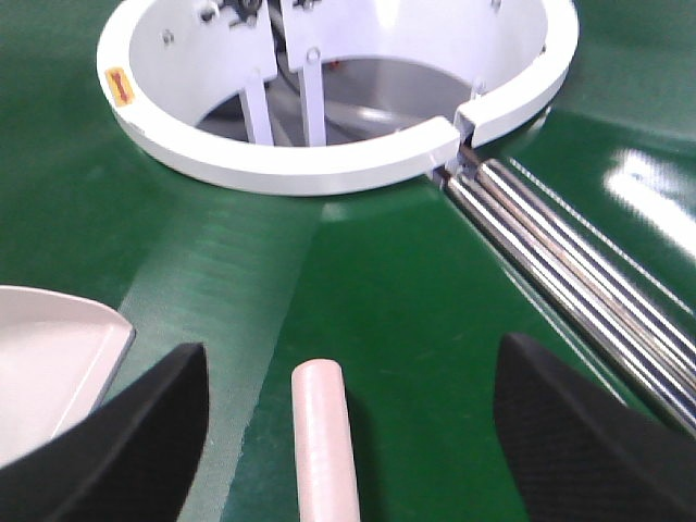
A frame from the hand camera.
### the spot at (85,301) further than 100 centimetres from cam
no

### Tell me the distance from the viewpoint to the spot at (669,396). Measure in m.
0.440 metres

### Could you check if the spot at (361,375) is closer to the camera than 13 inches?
no

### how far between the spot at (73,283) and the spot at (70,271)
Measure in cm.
1.7 centimetres

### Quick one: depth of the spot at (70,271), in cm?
53.0 centimetres

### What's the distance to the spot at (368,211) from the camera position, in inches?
22.6 inches

